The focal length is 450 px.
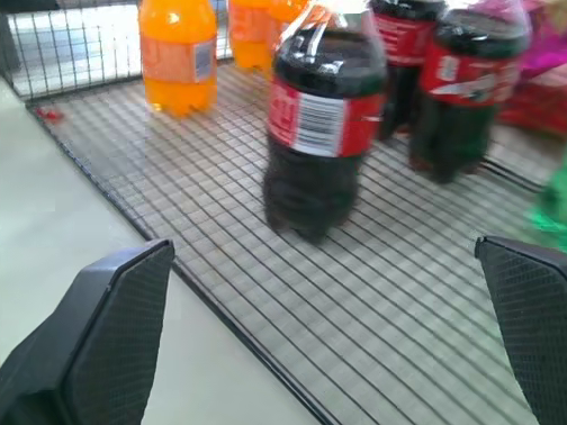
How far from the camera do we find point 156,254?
0.088m

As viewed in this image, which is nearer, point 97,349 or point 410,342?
point 97,349

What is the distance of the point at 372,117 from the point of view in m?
0.239

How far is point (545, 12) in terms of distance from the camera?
0.397 m

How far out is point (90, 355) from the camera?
0.200ft

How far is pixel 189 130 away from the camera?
384mm

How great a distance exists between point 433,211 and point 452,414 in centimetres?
15.8

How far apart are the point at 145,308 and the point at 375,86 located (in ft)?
0.592

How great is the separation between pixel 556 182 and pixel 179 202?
0.816ft

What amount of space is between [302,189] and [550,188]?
0.167 m

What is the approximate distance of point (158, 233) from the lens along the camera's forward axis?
10.92 inches

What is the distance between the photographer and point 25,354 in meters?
0.060

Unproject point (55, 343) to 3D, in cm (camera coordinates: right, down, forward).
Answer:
(-3.1, 1.8, 6.0)

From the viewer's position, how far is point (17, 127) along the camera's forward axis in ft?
1.178

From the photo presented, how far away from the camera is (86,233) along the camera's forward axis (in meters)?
0.269

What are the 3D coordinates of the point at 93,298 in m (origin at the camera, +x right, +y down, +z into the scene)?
(-0.029, 0.013, 0.068)

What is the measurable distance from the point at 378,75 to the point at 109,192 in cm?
19.3

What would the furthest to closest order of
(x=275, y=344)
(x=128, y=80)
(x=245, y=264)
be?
(x=128, y=80) → (x=245, y=264) → (x=275, y=344)

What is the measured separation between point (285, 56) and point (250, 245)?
113 mm

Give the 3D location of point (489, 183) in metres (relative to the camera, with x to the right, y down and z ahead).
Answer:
(0.166, -0.023, 0.356)

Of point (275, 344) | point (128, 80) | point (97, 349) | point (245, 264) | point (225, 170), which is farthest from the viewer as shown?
point (128, 80)

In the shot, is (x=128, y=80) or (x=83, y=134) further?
(x=128, y=80)

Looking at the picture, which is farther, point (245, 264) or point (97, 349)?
point (245, 264)
